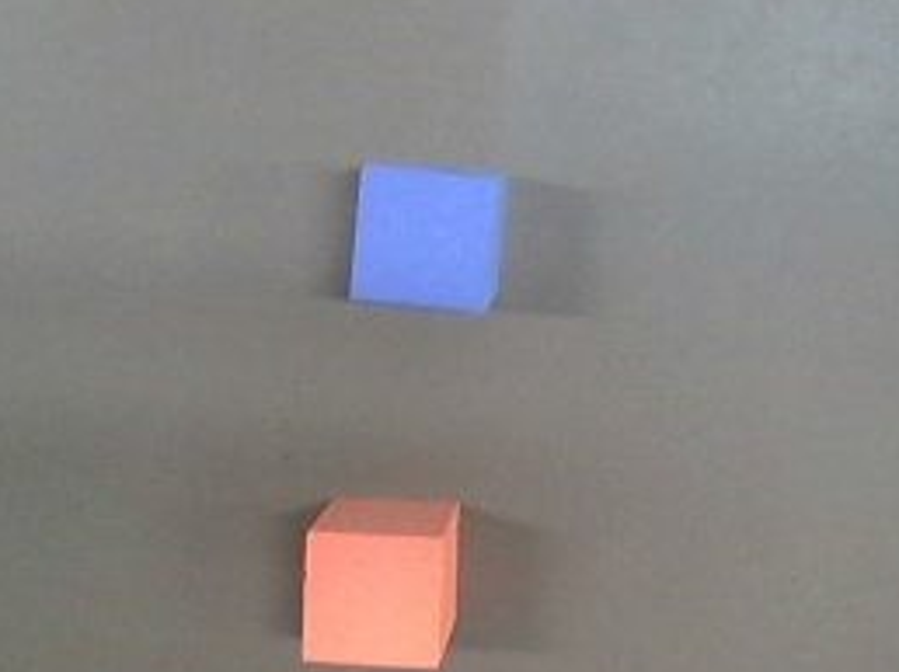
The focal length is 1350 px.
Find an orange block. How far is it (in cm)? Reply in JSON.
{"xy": [381, 583], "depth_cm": 60.4}
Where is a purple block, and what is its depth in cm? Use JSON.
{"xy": [430, 238], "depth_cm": 59.2}
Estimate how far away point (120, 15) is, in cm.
64.9
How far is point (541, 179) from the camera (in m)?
0.650
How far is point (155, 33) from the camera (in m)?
0.649
